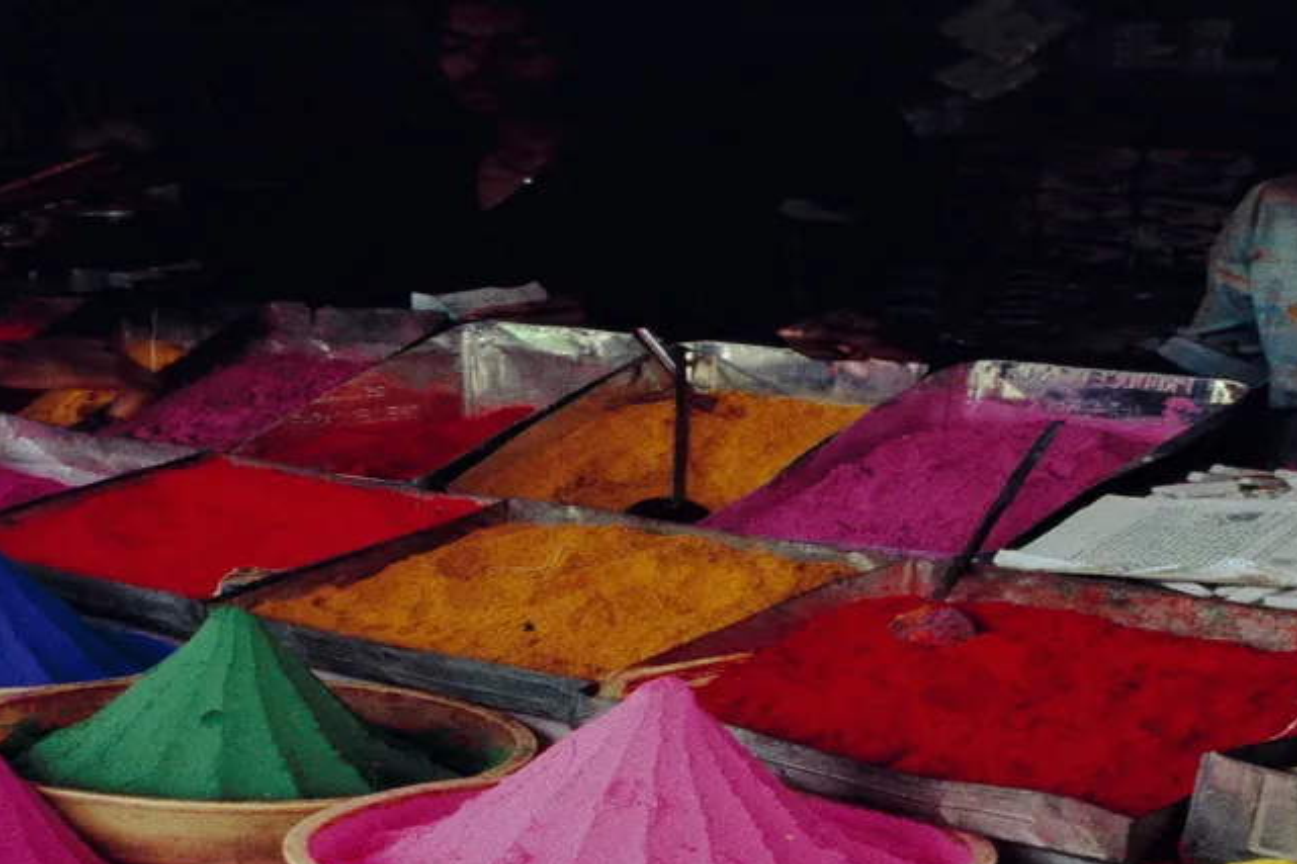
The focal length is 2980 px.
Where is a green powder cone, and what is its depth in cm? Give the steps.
Location: (227, 729)
Edge pixels: (29, 749), (454, 773)
Apparent size = sqrt((454 - 29)**2 + (773 - 749)**2) = 426 px
Actual size ~ 25.8 cm
Depth = focal length * actual size / apparent size = 2980 * 25.8 / 426 = 180.5 cm
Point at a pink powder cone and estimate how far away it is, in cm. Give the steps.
Location: (642, 832)
Edge pixels: (326, 832), (964, 850)
Apparent size = sqrt((964 - 326)**2 + (850 - 832)**2) = 638 px
Actual size ~ 34.3 cm
Depth = focal length * actual size / apparent size = 2980 * 34.3 / 638 = 160.2 cm
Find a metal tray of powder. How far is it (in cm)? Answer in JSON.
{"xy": [1002, 798], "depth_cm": 162.9}
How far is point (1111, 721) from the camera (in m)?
1.71
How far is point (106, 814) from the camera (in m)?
1.73
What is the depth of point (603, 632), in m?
2.05
